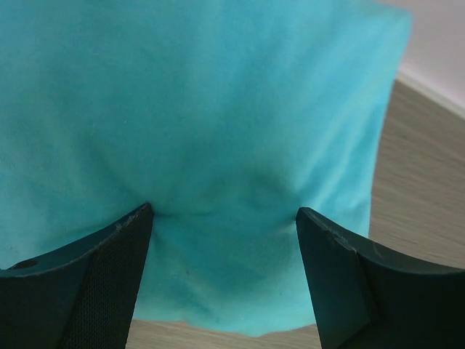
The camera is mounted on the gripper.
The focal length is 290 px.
How far off is the blue cloth at x=231, y=114 from the hand's fingertips (centimetres)? Reply in plain English.
=> From the end effector fingertips to the blue cloth at x=231, y=114 it is 5.0 cm.
